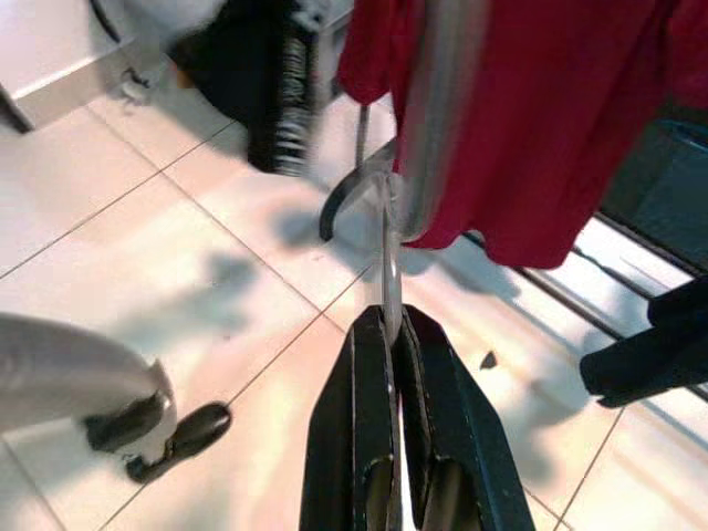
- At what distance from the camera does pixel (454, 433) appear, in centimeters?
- 6.9 centimeters
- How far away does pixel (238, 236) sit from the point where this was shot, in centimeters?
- 92.7 centimeters
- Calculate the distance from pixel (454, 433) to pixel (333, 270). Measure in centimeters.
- 83.6 centimeters
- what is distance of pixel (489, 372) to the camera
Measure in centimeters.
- 81.9 centimeters
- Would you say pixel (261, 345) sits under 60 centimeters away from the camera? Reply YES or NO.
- NO
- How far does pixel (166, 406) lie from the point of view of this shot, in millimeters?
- 507 millimeters
